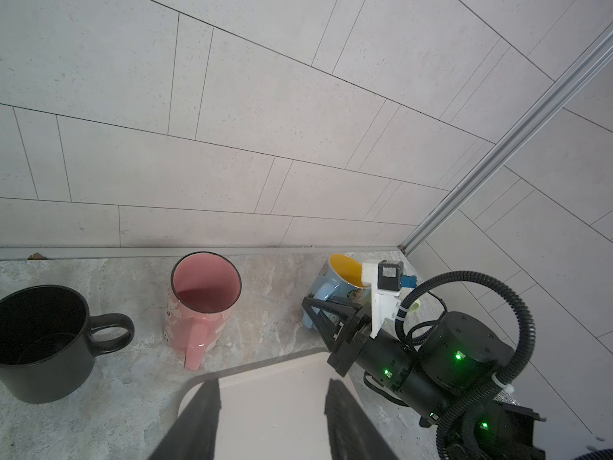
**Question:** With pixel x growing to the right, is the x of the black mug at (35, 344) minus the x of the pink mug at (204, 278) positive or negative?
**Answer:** negative

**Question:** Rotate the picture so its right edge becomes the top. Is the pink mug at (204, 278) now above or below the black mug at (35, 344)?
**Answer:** above

